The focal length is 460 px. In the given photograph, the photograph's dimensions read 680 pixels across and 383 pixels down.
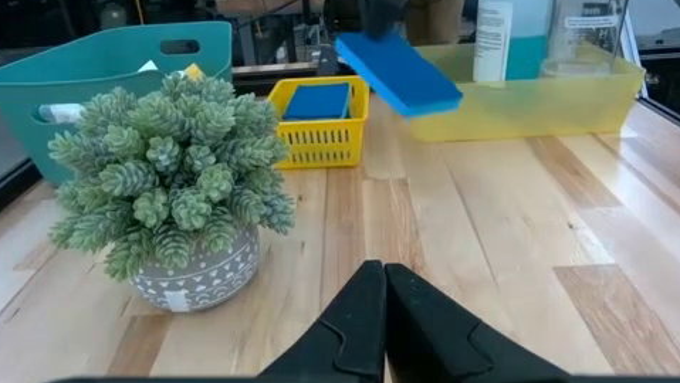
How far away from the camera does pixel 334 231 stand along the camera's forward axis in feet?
1.252

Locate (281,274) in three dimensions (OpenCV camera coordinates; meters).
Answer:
(-0.043, 0.061, 0.338)

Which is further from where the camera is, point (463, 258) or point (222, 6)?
point (222, 6)

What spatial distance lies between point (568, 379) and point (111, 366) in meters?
0.299

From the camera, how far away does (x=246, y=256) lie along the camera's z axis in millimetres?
305

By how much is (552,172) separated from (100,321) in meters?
0.406

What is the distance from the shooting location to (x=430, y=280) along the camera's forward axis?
1.052ft

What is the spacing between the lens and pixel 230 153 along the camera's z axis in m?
0.274

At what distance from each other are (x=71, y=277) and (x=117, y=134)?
167mm

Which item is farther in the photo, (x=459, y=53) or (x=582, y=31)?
(x=459, y=53)

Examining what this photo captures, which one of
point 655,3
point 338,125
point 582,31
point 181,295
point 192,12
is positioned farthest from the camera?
point 192,12

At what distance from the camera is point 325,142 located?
46.2 cm

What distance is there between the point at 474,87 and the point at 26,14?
546.9 cm

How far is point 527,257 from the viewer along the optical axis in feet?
1.092

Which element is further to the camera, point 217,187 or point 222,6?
point 222,6

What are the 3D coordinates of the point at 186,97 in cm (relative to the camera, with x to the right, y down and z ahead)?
(-9.1, -5.6, 27.7)

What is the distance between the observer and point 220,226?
0.842ft

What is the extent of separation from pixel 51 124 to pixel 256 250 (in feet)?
0.828

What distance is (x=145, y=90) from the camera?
416 mm

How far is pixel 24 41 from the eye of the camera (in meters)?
4.688

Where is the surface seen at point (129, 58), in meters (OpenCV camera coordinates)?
(-0.292, -0.184, 0.645)

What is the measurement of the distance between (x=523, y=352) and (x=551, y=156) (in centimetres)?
45.3

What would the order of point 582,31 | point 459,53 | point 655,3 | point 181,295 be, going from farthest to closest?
point 655,3
point 459,53
point 582,31
point 181,295
